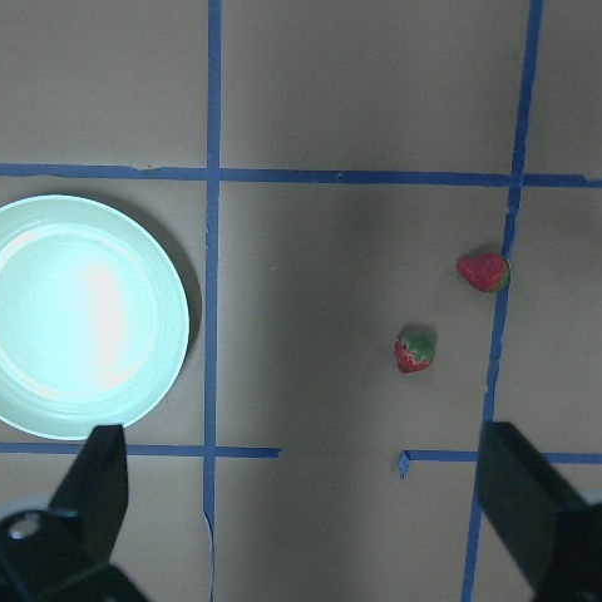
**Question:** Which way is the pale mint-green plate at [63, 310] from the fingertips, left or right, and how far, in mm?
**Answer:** left: 179 millimeters

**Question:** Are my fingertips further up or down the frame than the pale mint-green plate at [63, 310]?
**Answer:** down

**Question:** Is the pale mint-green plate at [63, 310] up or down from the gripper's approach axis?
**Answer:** down

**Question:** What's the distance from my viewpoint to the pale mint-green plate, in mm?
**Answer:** 482 millimeters

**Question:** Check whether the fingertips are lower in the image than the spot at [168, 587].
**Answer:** no

